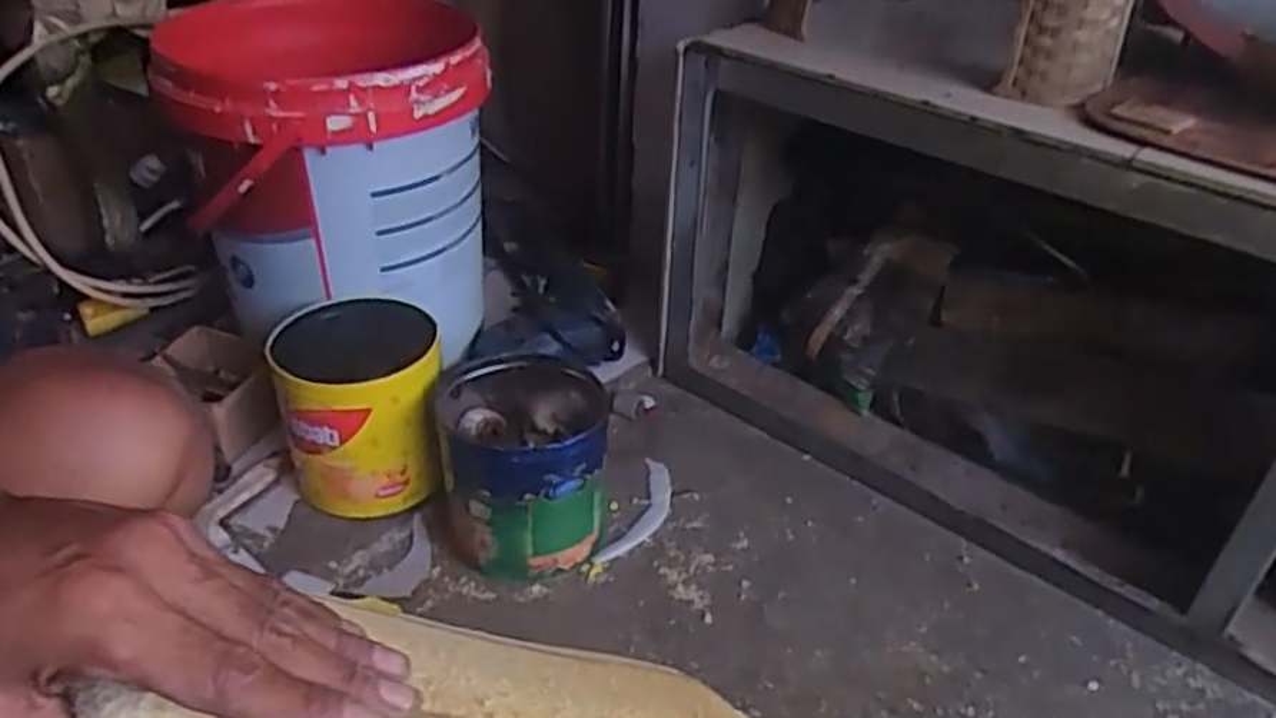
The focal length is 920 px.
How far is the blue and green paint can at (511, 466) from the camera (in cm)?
85.1
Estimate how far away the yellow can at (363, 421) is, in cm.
88.1
